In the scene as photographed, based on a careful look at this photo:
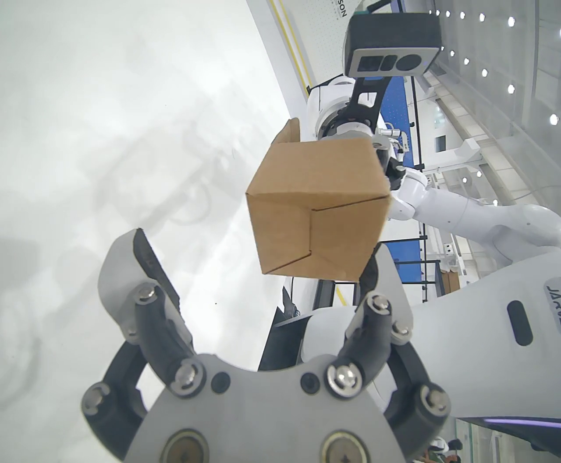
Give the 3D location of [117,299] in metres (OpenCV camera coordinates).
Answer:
(-0.053, 0.023, 0.072)

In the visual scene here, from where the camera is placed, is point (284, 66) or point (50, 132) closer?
point (50, 132)

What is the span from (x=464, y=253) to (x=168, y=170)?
5346 mm

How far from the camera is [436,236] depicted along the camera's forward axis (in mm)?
3621

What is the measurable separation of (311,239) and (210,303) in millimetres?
225

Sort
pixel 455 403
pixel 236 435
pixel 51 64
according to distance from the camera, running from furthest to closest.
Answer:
pixel 455 403 → pixel 51 64 → pixel 236 435

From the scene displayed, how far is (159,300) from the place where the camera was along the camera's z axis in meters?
0.075

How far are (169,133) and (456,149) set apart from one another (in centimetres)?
641.6

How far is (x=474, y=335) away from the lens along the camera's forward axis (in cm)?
31.7

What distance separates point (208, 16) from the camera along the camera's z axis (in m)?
0.351

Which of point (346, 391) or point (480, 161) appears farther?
point (480, 161)

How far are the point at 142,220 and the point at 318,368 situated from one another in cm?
23.7

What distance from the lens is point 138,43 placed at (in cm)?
23.9

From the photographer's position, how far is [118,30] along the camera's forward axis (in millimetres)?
218

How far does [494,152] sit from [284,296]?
19.627 ft

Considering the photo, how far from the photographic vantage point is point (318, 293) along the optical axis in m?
2.192

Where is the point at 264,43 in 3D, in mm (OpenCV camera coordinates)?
(-29, -1780, 1867)

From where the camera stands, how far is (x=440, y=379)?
336 millimetres

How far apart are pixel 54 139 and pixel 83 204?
0.198 ft

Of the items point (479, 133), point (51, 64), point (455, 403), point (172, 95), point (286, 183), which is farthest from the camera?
point (479, 133)

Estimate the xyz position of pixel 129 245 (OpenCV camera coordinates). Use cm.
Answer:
(-6.0, 0.5, 8.9)

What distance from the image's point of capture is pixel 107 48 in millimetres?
208

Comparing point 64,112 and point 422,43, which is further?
point 64,112
